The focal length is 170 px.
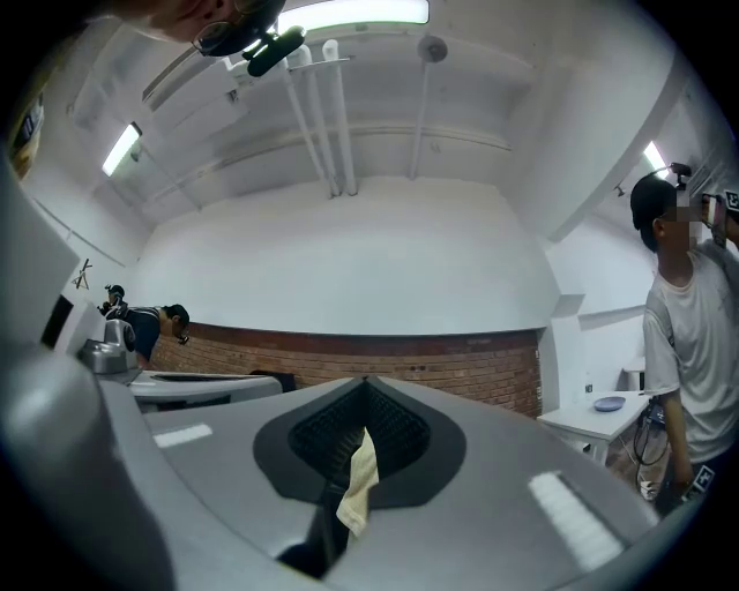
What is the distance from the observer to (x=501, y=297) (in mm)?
1180

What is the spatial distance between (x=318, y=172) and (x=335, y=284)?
3.392 ft

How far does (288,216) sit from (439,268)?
150.4 cm

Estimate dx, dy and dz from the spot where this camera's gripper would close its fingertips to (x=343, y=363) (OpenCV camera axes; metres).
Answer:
(-0.180, 0.455, 1.099)

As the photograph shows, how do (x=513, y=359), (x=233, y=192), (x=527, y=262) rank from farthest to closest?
(x=233, y=192) → (x=527, y=262) → (x=513, y=359)

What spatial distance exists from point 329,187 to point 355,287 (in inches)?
41.85

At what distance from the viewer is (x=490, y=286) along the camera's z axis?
3.984ft

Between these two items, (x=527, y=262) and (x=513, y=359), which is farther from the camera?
(x=527, y=262)

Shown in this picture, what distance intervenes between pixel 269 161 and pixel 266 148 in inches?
5.82

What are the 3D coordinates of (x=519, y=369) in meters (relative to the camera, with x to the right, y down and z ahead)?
(1.206, 0.620, 1.083)

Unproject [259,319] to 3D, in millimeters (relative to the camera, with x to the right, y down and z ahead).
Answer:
(-865, 205, 1230)

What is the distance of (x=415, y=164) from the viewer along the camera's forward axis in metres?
1.510

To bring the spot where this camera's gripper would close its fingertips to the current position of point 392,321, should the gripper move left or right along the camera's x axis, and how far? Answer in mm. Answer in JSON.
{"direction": "right", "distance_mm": 162}

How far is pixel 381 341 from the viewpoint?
48.97 inches

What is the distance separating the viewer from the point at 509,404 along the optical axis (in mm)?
993

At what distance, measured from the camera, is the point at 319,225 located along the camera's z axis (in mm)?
1502

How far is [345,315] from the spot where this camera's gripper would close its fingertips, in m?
1.118

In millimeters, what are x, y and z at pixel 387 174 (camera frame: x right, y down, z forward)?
(199, -1305, 1702)

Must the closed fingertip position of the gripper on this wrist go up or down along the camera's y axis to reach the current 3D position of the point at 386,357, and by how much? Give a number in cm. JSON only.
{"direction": "down", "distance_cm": 40.8}

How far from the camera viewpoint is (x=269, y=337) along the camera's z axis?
1.291m

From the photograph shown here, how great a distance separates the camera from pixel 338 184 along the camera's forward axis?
1.574 m

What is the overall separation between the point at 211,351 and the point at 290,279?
1073 millimetres

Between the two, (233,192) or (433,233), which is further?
(233,192)

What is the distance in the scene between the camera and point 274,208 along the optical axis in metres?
1.644

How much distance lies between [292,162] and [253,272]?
1.247 meters

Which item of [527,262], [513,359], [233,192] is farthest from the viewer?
[233,192]

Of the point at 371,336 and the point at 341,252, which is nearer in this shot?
the point at 371,336
